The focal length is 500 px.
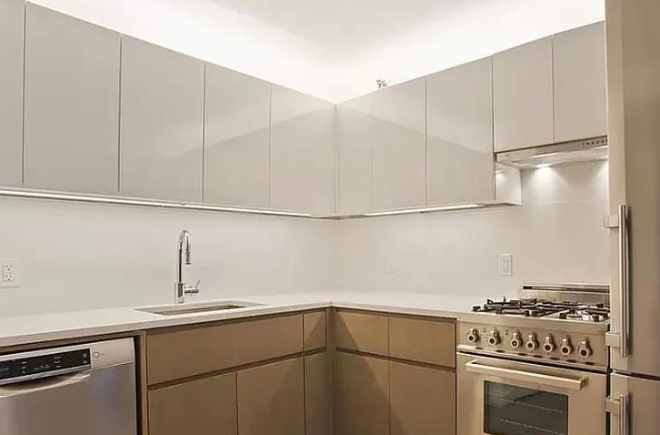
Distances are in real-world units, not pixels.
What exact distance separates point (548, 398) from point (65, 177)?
2166mm

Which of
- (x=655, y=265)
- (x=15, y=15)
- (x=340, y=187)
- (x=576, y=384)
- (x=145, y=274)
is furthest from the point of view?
(x=340, y=187)

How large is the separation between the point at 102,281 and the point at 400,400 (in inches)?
62.3

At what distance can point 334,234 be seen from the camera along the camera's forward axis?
12.3 feet

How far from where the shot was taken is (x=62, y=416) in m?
1.89

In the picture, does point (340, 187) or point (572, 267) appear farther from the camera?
point (340, 187)

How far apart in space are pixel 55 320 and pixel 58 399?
407 mm

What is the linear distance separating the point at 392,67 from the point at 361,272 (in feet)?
4.69

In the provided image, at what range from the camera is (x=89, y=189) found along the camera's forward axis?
2346 millimetres

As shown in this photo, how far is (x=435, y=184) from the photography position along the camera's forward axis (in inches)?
106

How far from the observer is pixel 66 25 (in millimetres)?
2327

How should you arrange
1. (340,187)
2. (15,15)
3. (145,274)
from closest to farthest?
(15,15) → (145,274) → (340,187)

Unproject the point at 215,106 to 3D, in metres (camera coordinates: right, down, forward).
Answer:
(-0.57, -0.57, 2.79)

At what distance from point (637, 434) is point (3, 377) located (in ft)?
6.74

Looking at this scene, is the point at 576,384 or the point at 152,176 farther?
the point at 152,176

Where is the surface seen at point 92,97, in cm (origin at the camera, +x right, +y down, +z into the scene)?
(-98, -50, 238)

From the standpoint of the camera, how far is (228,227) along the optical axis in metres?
3.15

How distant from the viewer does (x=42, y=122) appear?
224cm

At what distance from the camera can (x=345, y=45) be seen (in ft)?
11.6

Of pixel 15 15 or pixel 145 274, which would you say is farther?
pixel 145 274

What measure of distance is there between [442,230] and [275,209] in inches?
40.0

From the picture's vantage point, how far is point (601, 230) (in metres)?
2.26

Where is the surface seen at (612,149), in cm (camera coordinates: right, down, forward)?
(92, -22, 151)
